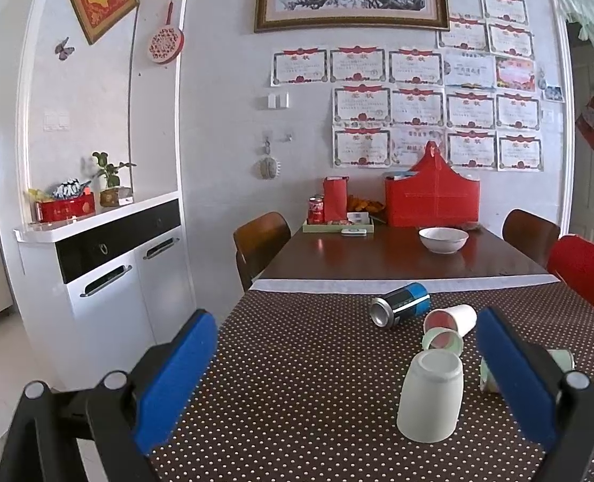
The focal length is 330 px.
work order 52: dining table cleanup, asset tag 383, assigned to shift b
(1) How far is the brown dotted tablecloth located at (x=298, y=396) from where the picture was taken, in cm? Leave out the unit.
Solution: 45.1
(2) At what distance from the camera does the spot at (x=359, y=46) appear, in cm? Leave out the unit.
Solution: 135.4
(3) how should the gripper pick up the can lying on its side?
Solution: close the fingers gently around the middle of the can so it doesn't get dented or roll away.
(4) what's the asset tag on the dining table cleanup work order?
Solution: the asset tag is 383.
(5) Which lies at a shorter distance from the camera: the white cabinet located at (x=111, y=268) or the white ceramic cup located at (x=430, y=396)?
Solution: white ceramic cup
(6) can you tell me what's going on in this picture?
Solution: a gripper with blue-padded fingers is facing a dining table with cups, a can and a bowl on it, in a room with certificates on the wall and a cabinet to the left.
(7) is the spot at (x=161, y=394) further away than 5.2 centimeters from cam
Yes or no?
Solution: yes
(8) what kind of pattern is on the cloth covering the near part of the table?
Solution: small light dots
